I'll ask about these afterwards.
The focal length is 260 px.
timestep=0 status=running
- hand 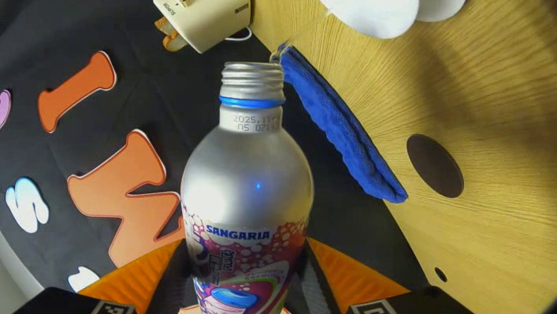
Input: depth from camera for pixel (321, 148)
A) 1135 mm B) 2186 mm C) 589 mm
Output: C
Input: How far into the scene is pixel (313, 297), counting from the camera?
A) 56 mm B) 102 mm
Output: B
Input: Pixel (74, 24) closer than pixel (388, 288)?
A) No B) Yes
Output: A
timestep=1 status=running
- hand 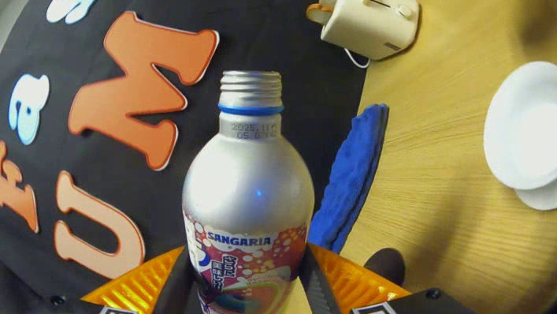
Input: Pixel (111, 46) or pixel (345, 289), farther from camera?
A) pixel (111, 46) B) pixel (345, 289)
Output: A
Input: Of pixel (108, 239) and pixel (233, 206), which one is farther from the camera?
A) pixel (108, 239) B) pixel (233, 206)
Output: A
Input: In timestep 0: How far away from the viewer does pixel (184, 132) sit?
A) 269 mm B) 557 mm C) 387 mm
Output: B
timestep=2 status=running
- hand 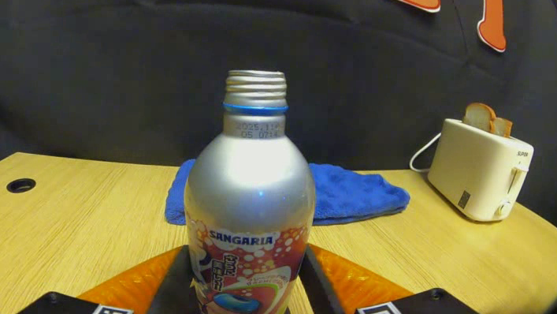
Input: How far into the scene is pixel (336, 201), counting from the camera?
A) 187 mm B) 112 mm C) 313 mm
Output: C
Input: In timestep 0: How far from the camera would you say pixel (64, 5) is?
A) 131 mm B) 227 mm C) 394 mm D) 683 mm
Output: C
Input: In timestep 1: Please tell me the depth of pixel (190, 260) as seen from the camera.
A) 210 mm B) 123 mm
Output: B
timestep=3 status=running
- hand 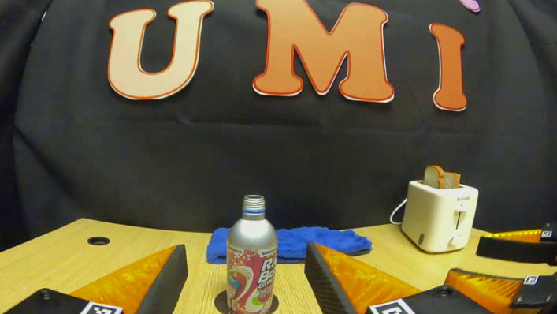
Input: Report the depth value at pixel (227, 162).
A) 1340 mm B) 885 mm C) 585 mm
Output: C
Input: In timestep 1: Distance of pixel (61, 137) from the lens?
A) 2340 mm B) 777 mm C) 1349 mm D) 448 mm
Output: D
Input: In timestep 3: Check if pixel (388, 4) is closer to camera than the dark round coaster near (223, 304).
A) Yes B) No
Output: B
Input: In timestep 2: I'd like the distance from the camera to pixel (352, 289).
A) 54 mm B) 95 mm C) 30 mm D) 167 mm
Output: B
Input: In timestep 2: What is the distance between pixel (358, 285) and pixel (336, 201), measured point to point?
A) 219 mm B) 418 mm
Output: A
